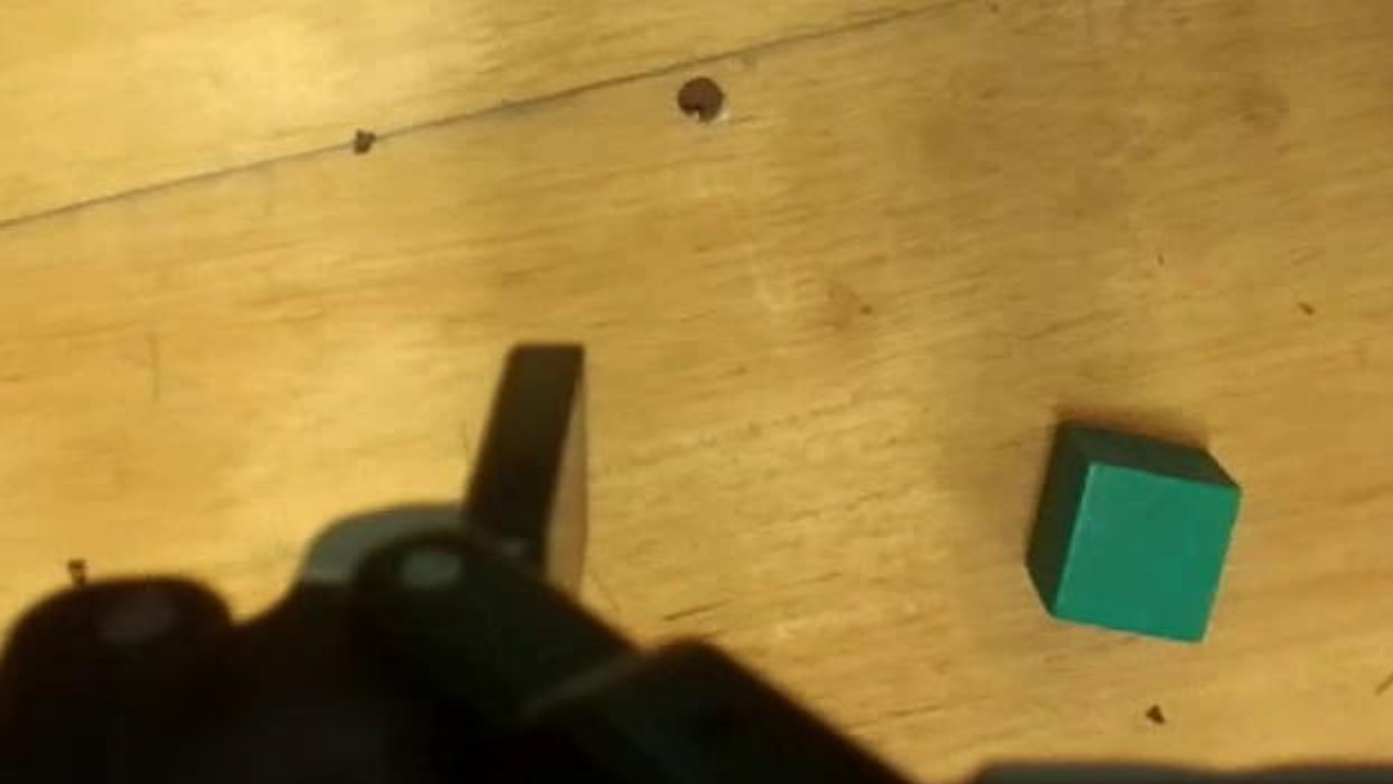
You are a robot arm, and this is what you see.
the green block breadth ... 37 mm
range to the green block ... 325 mm
